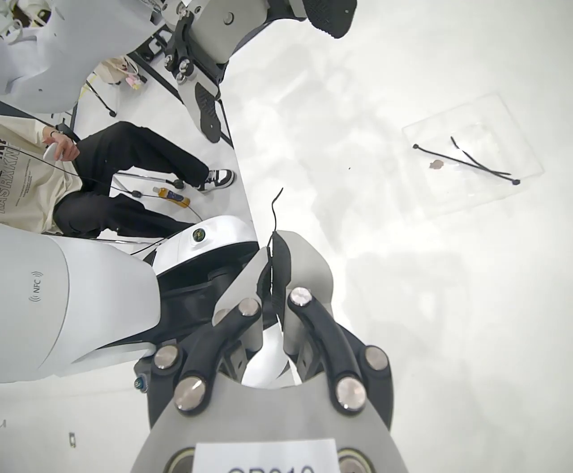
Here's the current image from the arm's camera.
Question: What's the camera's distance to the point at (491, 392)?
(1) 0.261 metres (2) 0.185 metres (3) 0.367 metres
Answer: 2

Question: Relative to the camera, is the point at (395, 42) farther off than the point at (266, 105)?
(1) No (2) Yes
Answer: 1

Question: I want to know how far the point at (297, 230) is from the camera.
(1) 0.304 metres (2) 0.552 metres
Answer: 1

